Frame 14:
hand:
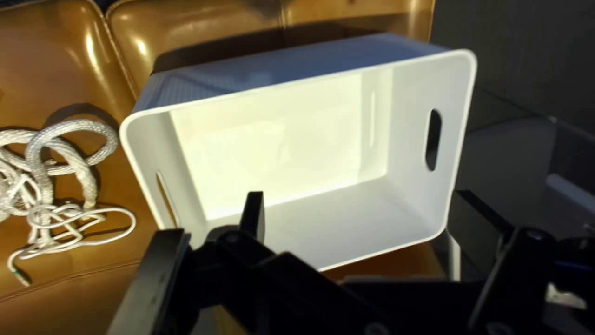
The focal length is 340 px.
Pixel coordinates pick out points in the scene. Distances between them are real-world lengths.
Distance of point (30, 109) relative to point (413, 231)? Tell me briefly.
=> About 56.5 cm.
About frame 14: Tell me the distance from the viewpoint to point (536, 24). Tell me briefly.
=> Roughly 136.5 cm from the viewpoint.
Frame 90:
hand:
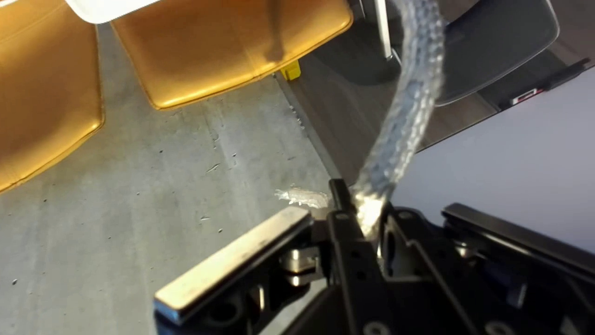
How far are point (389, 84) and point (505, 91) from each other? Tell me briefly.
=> About 39.4 cm apart.
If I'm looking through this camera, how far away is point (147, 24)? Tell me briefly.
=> The camera is 57.8 cm from point (147, 24).
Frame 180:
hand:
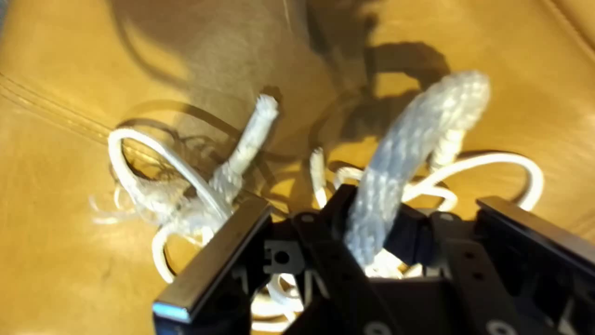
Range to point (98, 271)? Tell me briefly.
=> I'd estimate 26.8 cm.
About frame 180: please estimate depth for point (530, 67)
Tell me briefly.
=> Somewhere near 21.3 cm.
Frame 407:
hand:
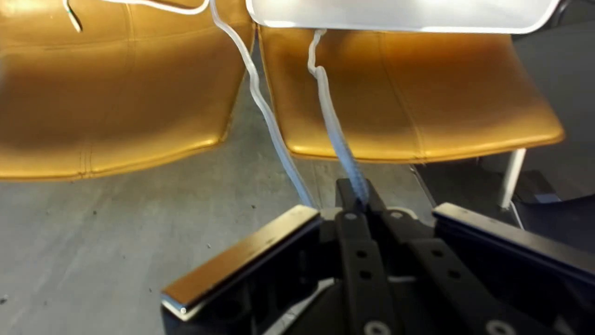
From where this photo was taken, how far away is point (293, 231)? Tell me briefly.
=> It's roughly 11.4 cm from the lens.
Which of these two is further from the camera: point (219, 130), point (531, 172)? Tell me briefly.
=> Point (531, 172) is farther.
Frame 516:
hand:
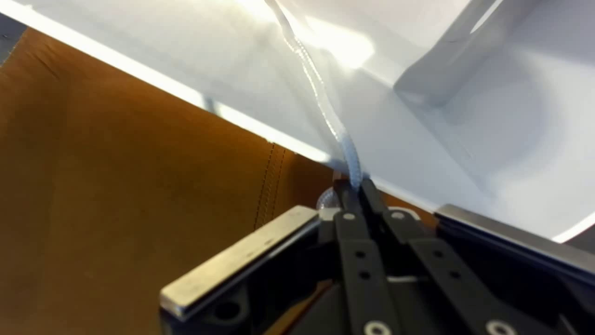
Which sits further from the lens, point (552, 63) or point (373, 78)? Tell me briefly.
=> Point (373, 78) lies farther out.
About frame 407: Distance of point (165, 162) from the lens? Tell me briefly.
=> Approximately 39.3 cm.
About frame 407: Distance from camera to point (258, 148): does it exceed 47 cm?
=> yes
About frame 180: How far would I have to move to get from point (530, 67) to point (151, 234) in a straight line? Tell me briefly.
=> About 28.3 cm apart.
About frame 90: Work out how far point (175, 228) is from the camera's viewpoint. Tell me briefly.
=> 55.3 cm.
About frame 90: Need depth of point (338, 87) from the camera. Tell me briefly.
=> 136.4 cm, roughly.
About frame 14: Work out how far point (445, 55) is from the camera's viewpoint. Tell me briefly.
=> 35.8 cm, roughly.
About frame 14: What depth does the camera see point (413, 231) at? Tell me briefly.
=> Close to 52.9 cm.
